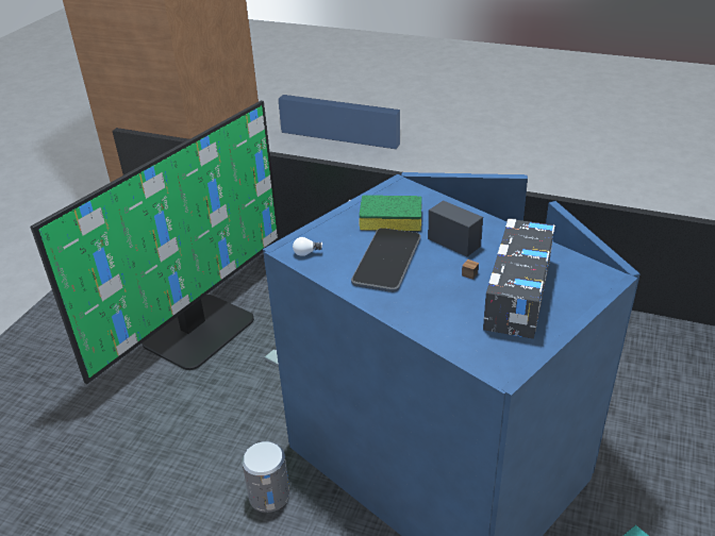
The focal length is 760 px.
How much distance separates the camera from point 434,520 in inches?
46.99

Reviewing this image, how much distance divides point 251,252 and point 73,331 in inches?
19.62

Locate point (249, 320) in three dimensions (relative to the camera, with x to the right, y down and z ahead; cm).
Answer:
(-25.1, 12.2, 176.2)

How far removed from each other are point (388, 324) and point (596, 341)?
0.305 meters

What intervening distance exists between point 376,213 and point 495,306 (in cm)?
30.5

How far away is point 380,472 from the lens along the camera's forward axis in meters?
1.250

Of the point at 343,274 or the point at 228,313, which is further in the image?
the point at 228,313

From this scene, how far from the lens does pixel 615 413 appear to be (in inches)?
59.23

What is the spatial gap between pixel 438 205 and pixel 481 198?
0.230 metres

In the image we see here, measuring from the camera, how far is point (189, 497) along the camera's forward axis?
1.381 metres

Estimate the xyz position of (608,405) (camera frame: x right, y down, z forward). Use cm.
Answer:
(42.1, 23.1, 126.3)

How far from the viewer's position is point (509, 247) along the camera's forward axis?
3.503 feet

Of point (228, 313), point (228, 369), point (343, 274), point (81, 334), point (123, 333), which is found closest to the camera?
point (343, 274)

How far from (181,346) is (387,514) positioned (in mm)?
648

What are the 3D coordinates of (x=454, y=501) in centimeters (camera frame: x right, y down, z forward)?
(14.5, 34.8, 112.4)

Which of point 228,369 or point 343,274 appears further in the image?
point 228,369

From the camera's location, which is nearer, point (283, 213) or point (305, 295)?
point (305, 295)

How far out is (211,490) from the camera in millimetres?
1390

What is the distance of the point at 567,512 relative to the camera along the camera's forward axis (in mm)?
1324

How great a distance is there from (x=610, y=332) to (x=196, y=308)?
96.0 cm

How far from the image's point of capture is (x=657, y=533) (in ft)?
4.209

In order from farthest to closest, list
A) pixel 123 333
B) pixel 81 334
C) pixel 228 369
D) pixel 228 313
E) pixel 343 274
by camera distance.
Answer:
pixel 228 313, pixel 228 369, pixel 123 333, pixel 81 334, pixel 343 274

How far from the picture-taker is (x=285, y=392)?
4.492 feet
